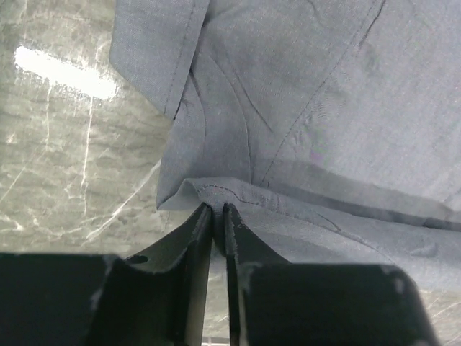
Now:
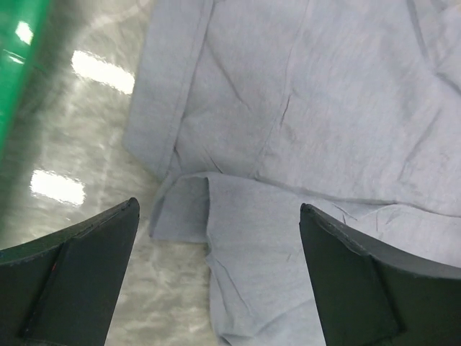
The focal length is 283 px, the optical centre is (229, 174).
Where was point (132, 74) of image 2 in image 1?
out of view
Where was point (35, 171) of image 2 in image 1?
out of view
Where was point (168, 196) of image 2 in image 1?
[180, 142]
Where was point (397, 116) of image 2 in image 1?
out of view
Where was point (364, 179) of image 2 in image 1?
[454, 133]
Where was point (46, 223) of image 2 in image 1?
[21, 163]
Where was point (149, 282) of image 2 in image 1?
[156, 234]
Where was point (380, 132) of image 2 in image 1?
out of view
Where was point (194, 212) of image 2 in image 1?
[215, 163]
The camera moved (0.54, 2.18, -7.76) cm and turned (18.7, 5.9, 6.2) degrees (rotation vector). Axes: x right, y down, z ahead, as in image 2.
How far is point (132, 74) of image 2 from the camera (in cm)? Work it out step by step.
Same point in image 1: out of view, so can't triangulate
Depth ≈ 23.1 cm
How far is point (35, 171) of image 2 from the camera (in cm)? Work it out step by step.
Same point in image 1: out of view, so can't triangulate
Depth ≈ 22.0 cm
